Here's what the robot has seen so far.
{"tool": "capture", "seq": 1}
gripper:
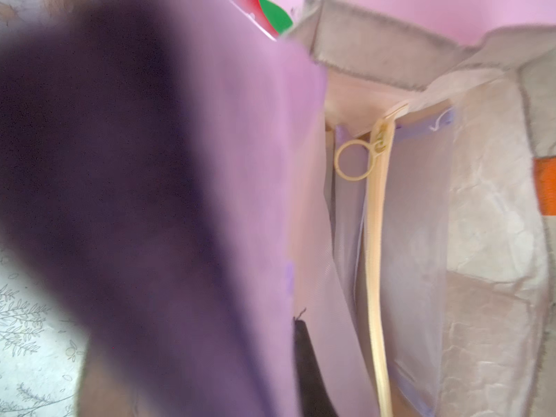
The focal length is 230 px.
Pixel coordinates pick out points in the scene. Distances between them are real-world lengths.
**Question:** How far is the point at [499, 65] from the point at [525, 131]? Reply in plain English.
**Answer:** About 1.8 inches.

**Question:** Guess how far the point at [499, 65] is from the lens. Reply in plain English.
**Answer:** I'd say 4.7 inches.

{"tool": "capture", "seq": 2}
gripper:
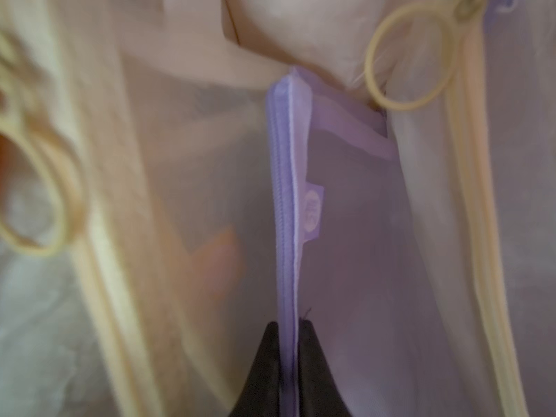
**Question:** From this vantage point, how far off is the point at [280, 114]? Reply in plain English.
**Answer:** I'd estimate 3.1 inches.

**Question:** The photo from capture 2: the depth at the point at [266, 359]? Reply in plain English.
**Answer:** It's roughly 2.9 inches from the lens.

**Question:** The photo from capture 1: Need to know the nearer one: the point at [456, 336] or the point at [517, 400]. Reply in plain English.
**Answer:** It looks like the point at [517, 400] is nearer.

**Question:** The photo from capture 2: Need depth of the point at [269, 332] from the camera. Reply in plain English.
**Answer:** Estimated at 3.4 inches.

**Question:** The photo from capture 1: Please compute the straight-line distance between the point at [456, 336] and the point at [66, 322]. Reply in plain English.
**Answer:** Looks like 14.5 inches.

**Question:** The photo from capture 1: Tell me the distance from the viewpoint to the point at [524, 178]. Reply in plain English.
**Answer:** Roughly 5.8 inches.

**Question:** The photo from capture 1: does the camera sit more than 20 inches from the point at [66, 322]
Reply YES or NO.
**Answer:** NO.

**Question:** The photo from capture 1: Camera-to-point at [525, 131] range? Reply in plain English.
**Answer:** The depth is 5.3 inches.

